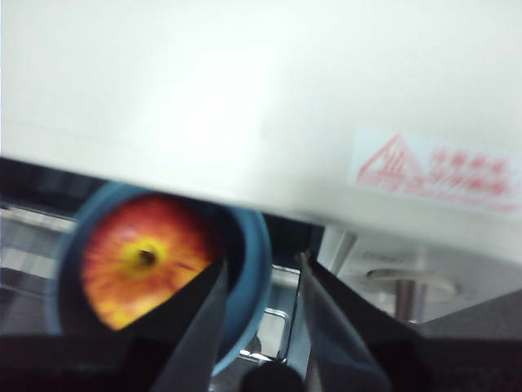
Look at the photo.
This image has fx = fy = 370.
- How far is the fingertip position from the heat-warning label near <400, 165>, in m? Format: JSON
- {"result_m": 0.059}
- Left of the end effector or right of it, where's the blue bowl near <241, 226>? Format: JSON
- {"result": "left"}
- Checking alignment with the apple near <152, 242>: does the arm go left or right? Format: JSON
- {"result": "left"}
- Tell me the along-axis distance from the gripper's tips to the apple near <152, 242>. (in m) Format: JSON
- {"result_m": 0.056}
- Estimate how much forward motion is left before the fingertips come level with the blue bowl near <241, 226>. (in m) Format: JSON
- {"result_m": 0.064}
